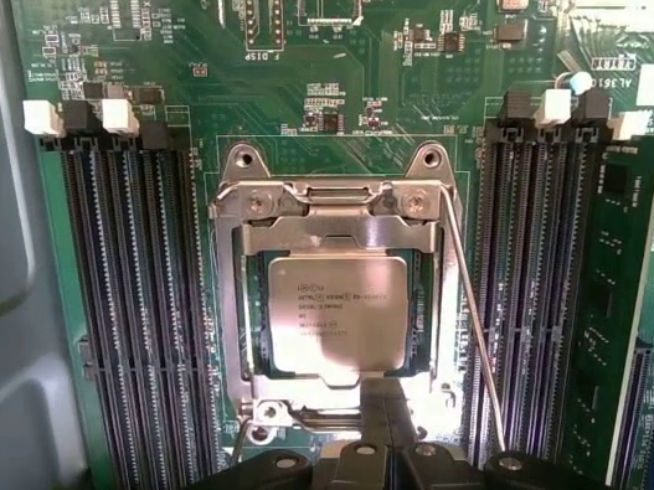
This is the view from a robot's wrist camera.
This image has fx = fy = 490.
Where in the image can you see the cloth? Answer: I can't spot any cloth.
What is the distance between the camera and the green motherboard seen at (385, 71)? Tell me briefly. Answer: 14.2 cm or so.
